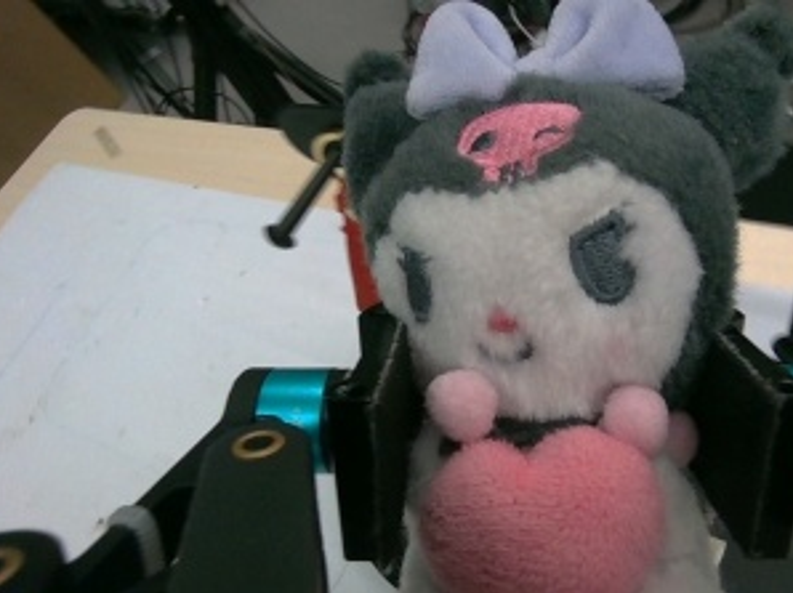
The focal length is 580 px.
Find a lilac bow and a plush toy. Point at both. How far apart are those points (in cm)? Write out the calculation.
Lilac bow: pixel (610, 46), depth ≈ 7.8 cm
Plush toy: pixel (552, 166), depth ≈ 6.9 cm
Offset in the image plane ≈ 2.1 cm
Depth offset = 7.8 - 6.9 = 0.9 cm
Distance = sqrt(offset in the image plane^2 + depth offset^2) = sqrt(2.1^2 + 0.9^2) = 2.3 cm
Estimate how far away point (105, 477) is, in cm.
36.3
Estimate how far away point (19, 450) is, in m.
0.392
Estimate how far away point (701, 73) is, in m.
0.081
